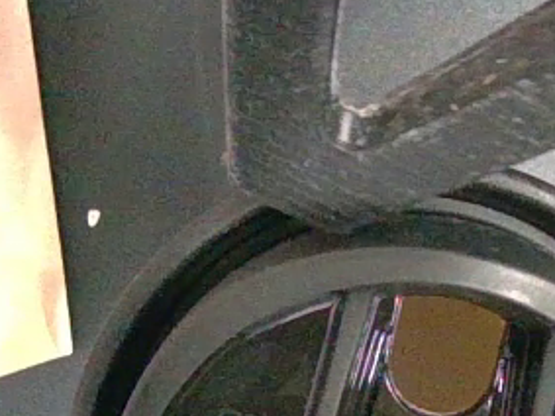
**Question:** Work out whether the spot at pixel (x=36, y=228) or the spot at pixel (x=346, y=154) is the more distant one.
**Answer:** The spot at pixel (x=36, y=228) is the more distant one.

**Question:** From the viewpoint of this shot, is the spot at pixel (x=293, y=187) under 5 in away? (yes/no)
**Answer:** Yes

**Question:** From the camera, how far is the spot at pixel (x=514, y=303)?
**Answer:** 3.1 in or so.

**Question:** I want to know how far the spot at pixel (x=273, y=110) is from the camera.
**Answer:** I'd estimate 2.9 in.

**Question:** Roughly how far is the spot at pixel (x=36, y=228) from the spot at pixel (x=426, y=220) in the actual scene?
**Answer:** Close to 5.7 in.

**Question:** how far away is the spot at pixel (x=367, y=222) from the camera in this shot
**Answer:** Roughly 3.2 in.

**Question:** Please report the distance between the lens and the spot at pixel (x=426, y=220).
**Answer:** Estimated at 3.4 in.

